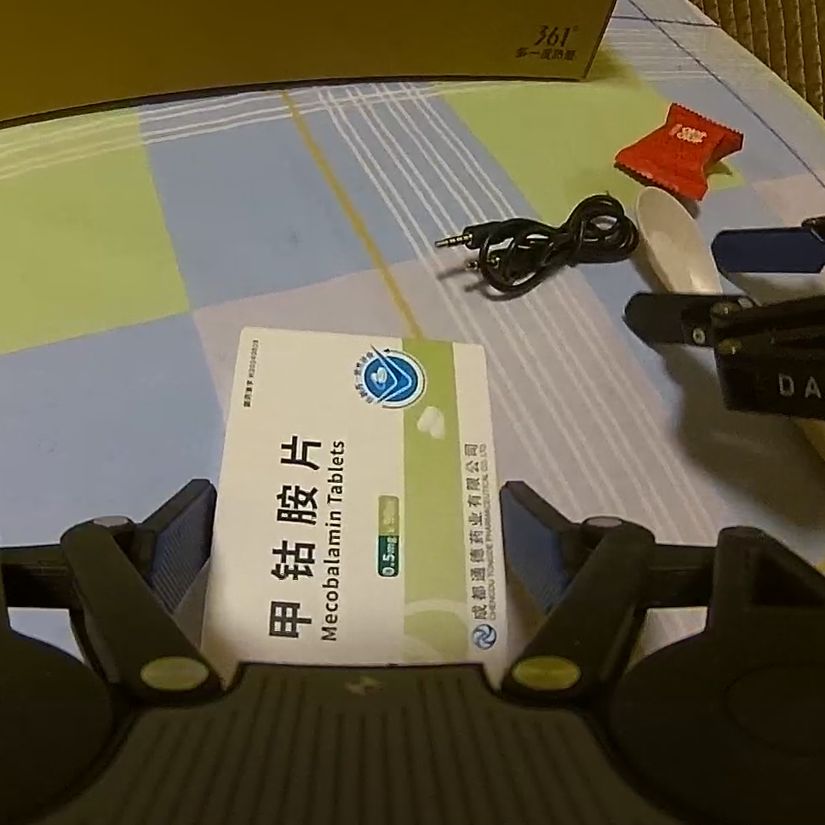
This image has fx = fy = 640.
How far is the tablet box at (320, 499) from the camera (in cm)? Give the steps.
Physical size ≈ 6.1 cm
Opposite edges: (218, 502), (498, 495)
Size in pixels = sqrt((498 - 218)^2 + (502 - 495)^2) = 280 px
Depth = focal length * physical size / size in pixels = 640 * 6.1 / 280 = 13.9 cm
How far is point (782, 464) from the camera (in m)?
0.193
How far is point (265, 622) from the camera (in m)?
0.116
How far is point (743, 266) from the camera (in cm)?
22.0
